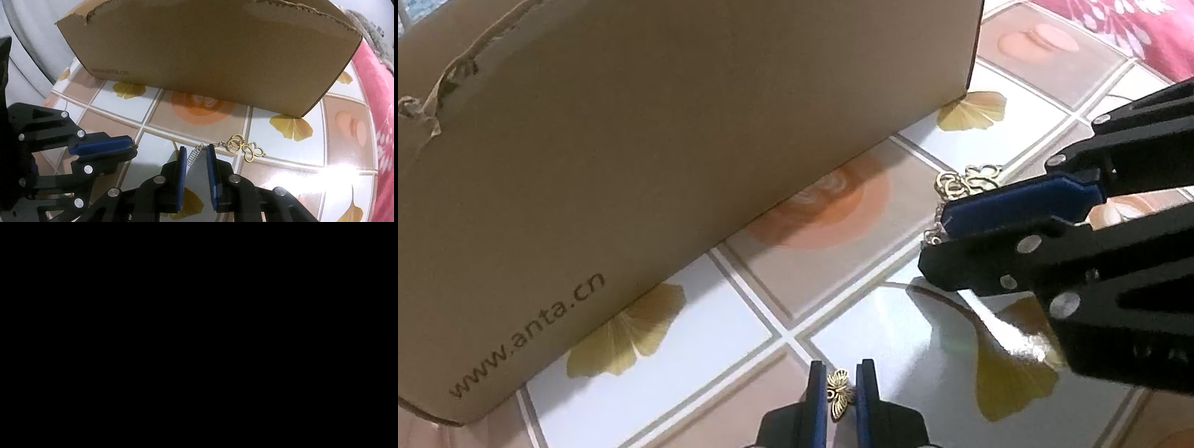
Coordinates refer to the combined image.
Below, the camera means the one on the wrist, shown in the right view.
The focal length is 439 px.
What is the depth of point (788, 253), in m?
0.161
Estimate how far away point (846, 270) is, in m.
0.156
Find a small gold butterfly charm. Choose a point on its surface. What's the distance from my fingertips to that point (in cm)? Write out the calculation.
Where the fingertips would meet: at (842, 381), depth ≈ 13.1 cm
Small gold butterfly charm: at (840, 397), depth ≈ 12.8 cm
Forward = object depth − fingertip depth = 12.8 − 13.1 = -0.3 cm
Right of the fingertips ≈ -0.1 cm
Down from the fingertips ≈ 0.4 cm
Total distance = √(forward² + right² + down²) = √((-0.3)² + (-0.1)² + 0.4²) = 0.5 cm
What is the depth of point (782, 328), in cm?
14.2
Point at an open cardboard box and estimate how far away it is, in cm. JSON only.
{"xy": [668, 114], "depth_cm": 11.1}
